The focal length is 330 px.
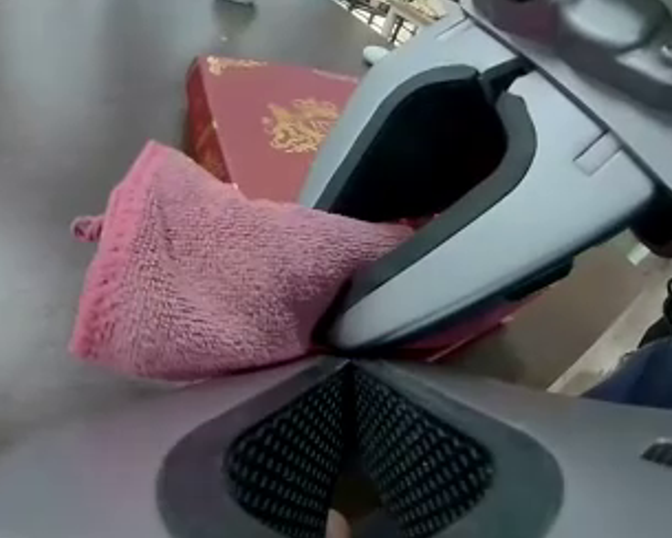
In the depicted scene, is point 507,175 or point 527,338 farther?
point 527,338

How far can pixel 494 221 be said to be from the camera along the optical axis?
0.304 ft

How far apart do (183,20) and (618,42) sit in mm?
540

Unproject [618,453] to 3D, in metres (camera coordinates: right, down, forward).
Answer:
(0.039, 0.029, 0.038)

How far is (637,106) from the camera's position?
69 mm

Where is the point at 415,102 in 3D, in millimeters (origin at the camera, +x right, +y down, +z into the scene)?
(29, -60, 109)

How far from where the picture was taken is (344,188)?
0.387 ft

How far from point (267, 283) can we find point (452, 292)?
54mm

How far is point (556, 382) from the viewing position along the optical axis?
20.7 cm

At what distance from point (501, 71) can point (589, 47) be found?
0.031 meters

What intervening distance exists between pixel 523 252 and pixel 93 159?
24.9cm

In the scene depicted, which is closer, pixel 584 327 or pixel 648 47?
pixel 648 47

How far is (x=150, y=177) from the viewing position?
91 mm

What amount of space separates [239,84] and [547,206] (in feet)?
0.726

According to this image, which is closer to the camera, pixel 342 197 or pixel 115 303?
pixel 115 303

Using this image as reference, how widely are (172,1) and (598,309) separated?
0.763 metres

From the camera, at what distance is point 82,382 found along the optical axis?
0.124 meters

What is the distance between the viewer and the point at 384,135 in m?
0.114

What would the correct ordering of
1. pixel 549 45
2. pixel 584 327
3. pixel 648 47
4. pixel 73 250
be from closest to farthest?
pixel 648 47 < pixel 549 45 < pixel 73 250 < pixel 584 327

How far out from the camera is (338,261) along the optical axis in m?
0.107

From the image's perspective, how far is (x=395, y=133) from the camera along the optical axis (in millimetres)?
114

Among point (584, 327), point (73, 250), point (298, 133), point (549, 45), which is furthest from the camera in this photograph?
point (584, 327)

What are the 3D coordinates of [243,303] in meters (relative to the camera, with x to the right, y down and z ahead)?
(-0.025, 0.010, 0.092)
